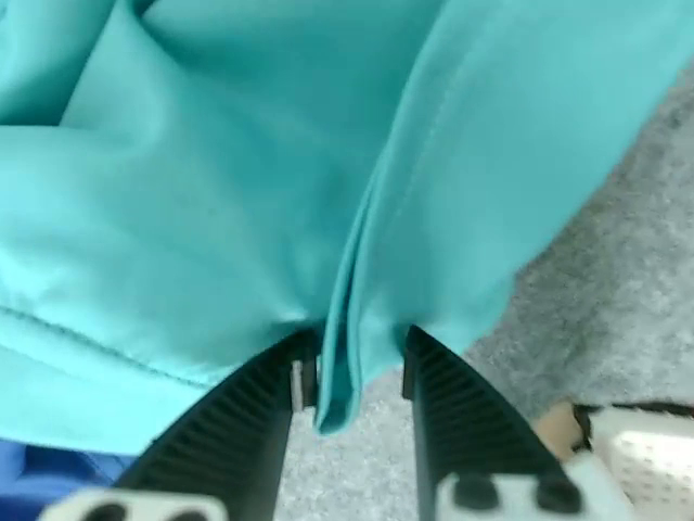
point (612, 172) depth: 6.6 in.
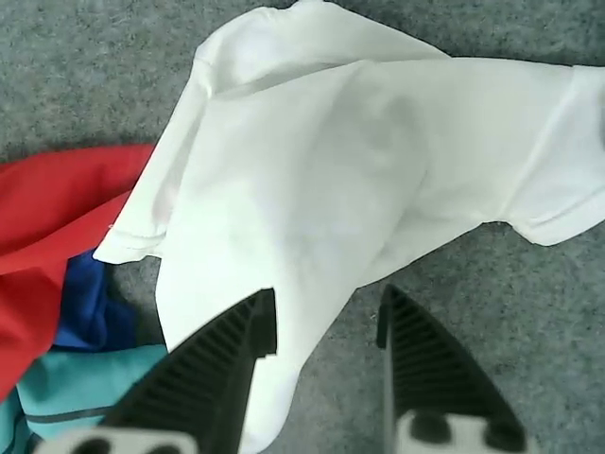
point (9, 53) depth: 10.4 in.
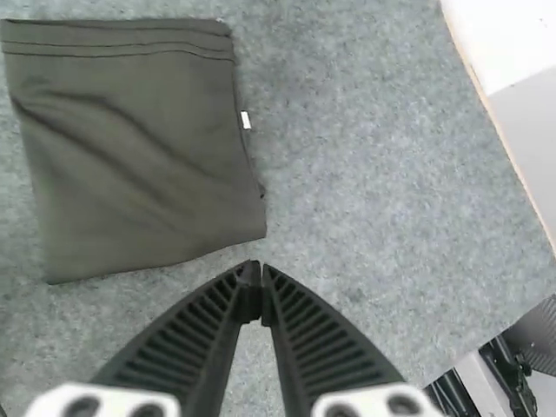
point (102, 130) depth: 10.7 in.
